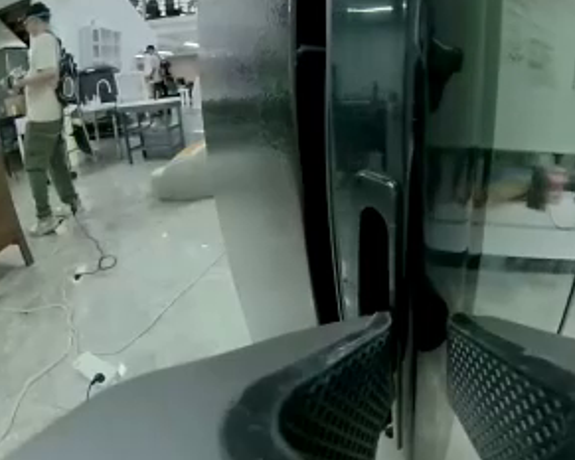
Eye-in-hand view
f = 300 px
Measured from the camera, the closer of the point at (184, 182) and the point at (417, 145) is the point at (417, 145).
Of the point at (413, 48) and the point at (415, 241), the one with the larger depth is the point at (415, 241).
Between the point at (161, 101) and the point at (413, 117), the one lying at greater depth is the point at (161, 101).
